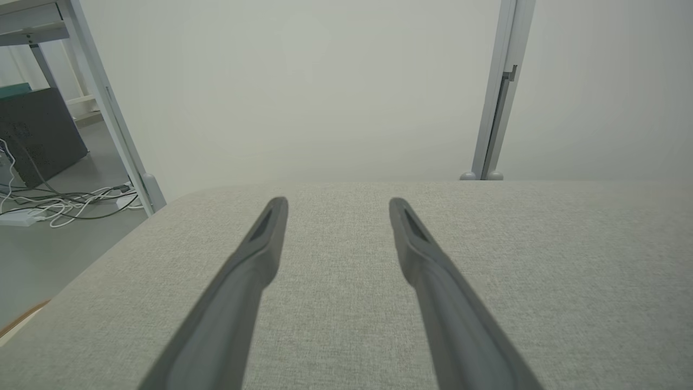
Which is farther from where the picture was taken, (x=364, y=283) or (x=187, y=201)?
(x=187, y=201)

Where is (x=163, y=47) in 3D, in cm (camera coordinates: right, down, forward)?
(-45.1, -34.3, 64.0)

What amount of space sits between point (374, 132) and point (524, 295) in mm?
527

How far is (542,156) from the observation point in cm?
67.0

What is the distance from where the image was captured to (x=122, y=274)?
287mm

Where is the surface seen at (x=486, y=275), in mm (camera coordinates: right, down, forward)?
(127, 81, 239)

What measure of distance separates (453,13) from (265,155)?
56.9 cm

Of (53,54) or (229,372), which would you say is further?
(53,54)

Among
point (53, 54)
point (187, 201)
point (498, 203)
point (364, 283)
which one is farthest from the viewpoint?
point (53, 54)

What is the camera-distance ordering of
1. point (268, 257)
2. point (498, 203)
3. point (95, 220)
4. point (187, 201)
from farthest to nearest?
point (95, 220) > point (187, 201) > point (498, 203) > point (268, 257)

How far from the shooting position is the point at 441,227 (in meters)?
0.306

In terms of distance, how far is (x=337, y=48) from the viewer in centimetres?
60.1

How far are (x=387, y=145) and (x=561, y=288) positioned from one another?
522 mm

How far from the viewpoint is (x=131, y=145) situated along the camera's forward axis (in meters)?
0.800

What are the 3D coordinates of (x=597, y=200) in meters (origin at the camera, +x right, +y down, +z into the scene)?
(0.327, 0.019, 0.336)

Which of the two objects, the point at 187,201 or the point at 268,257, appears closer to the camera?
the point at 268,257

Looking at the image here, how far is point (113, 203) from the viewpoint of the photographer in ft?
3.834

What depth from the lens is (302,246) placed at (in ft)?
0.967

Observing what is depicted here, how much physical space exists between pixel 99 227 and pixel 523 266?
1410 mm

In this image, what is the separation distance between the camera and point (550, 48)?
554mm

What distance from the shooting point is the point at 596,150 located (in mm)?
645

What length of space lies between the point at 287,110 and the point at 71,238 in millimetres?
1064

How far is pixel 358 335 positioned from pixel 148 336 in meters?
0.174
